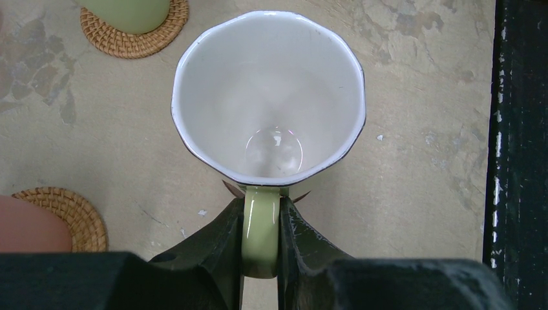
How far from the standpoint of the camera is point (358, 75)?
12.0 centimetres

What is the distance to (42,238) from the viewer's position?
17.6 centimetres

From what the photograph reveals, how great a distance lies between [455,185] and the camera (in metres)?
0.24

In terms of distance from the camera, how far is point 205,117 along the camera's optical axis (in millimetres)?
136

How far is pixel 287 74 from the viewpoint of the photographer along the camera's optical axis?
0.486 ft

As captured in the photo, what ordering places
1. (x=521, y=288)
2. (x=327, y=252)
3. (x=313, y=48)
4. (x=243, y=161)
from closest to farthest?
(x=327, y=252) → (x=313, y=48) → (x=243, y=161) → (x=521, y=288)

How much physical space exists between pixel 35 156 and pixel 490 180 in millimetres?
390

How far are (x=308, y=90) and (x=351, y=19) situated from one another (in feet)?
0.55

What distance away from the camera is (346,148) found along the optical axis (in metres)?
0.11

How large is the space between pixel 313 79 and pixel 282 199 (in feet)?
0.21

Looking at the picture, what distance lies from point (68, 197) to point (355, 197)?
234 mm

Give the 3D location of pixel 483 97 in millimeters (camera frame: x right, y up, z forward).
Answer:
(192, 57, 256)

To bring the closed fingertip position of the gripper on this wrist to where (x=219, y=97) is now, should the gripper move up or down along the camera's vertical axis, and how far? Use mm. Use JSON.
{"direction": "up", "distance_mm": 56}

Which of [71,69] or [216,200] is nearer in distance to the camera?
[216,200]

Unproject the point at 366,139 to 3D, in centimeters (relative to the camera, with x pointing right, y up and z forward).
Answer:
(7.8, 1.6, 24.4)

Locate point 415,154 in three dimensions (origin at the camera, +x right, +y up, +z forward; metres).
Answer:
(0.121, 0.003, 0.242)

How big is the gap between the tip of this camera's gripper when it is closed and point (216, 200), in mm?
92

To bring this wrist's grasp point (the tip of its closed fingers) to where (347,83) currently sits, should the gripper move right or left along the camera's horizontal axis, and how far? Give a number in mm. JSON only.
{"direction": "right", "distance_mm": 39}

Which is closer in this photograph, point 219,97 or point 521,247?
point 219,97

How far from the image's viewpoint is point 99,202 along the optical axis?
0.23 m

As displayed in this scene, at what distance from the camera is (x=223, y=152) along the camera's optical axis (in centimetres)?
14.8

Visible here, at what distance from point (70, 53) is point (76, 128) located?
75 mm

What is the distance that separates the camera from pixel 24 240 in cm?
16.0

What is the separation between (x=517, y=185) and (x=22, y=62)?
1.484 ft

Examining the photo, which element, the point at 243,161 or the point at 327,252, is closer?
the point at 327,252

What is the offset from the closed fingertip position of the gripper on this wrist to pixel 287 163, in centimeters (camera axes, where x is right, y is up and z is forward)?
(1.4, 2.1, 1.8)

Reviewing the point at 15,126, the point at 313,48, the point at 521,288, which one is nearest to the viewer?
the point at 313,48
